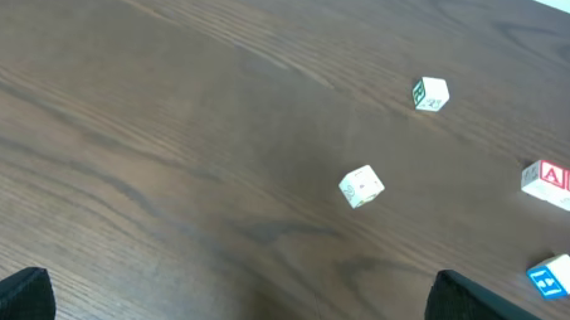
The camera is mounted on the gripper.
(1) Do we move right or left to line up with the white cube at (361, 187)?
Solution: Looks like right.
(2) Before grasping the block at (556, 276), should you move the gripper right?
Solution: Yes
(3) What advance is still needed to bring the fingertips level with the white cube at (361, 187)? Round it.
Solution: 29 cm more.
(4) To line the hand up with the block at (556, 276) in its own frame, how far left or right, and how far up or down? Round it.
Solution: Shift 31 cm right and 22 cm down.
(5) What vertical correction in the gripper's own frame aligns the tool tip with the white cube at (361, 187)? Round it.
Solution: Move the gripper 15 cm down.
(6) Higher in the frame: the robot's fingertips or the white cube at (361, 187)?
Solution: The white cube at (361, 187) is higher in the frame.
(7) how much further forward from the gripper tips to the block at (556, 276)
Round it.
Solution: It's 23 cm.
